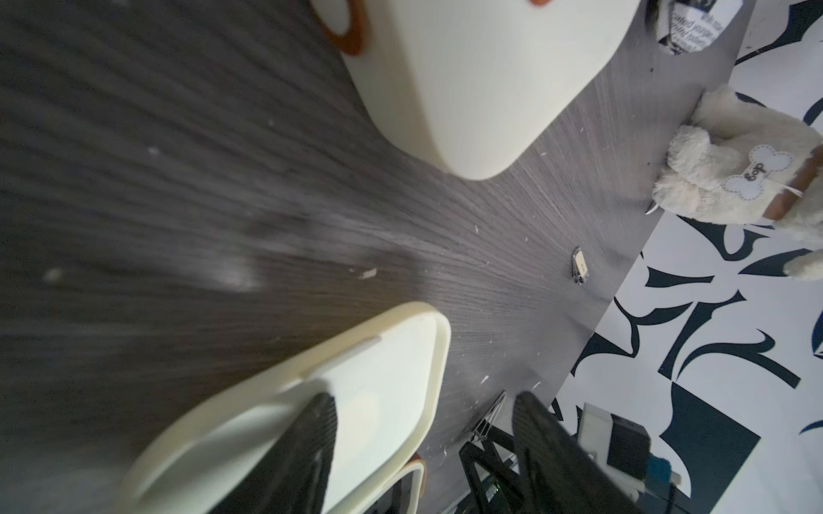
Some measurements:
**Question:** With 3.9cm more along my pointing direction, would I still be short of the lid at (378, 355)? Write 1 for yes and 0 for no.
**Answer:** 0

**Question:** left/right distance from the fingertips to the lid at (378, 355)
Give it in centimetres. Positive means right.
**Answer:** -1.5

